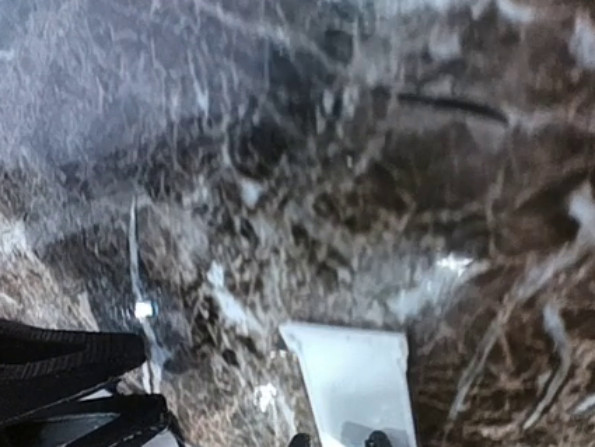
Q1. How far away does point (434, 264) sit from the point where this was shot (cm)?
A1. 7.5 centimeters.

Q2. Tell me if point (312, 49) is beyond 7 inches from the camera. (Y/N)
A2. N

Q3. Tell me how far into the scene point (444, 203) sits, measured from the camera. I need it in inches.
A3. Maybe 2.8 inches.

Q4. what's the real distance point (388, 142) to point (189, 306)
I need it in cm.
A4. Approximately 7.0 centimeters.

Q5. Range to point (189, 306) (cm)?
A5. About 11.9 centimeters from the camera.

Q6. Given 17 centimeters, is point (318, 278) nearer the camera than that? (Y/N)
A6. Y

